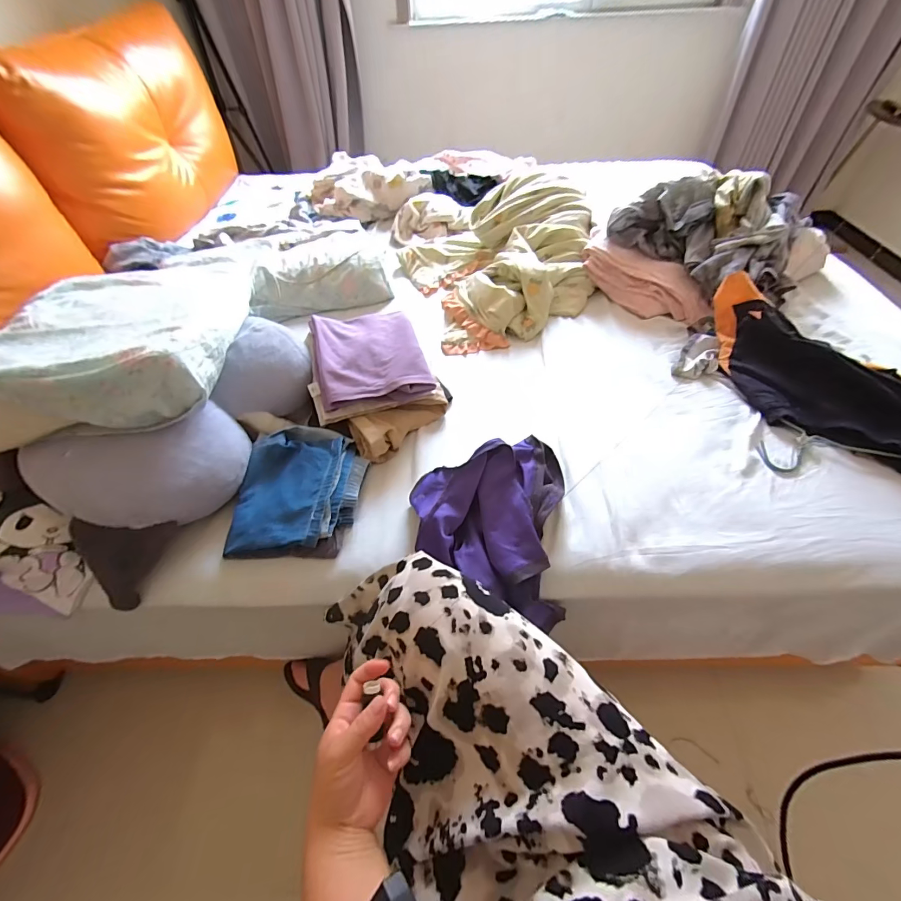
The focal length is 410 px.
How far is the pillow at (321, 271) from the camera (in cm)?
109.6
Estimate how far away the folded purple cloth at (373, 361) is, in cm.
77.8
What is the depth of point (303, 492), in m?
0.627
